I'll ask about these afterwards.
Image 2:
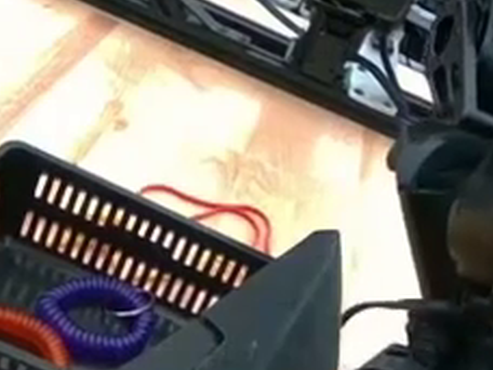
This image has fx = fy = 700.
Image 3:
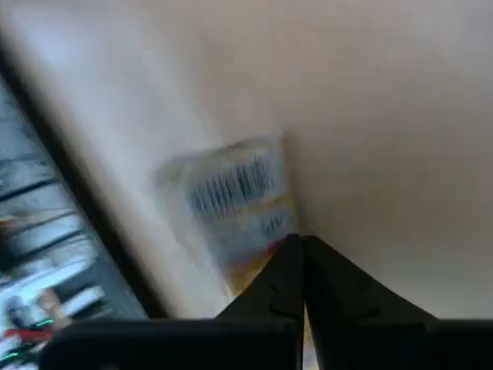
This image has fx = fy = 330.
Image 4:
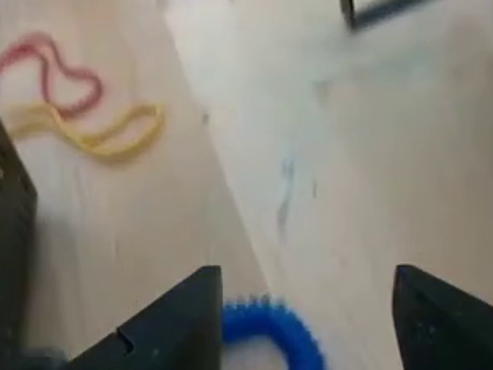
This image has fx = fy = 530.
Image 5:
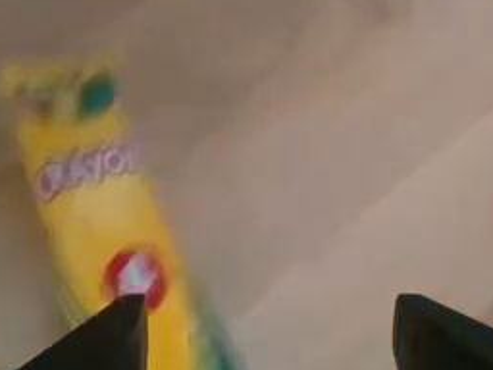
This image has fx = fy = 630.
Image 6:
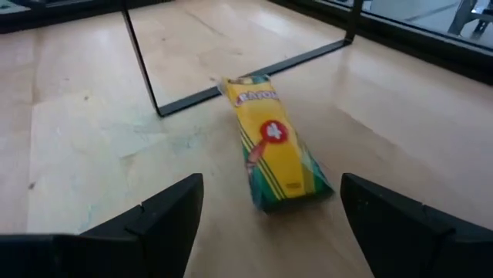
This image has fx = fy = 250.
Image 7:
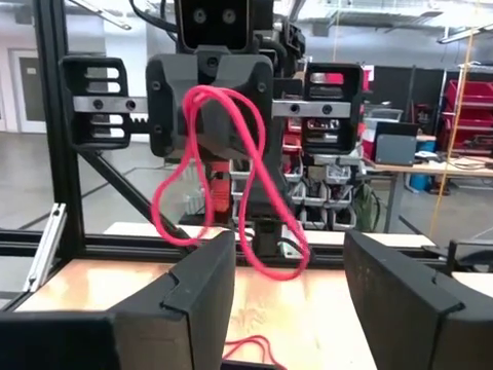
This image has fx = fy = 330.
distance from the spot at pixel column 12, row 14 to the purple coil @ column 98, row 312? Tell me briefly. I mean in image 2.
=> Approximately 29.9 cm.
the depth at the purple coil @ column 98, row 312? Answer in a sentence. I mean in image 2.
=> It's roughly 37.4 cm from the lens.
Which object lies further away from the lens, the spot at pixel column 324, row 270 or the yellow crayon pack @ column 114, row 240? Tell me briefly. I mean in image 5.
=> The spot at pixel column 324, row 270.
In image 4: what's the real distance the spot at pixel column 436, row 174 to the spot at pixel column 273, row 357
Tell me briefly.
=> Roughly 8.4 cm in a straight line.
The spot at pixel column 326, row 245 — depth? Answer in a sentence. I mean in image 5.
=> That's 18.1 cm.
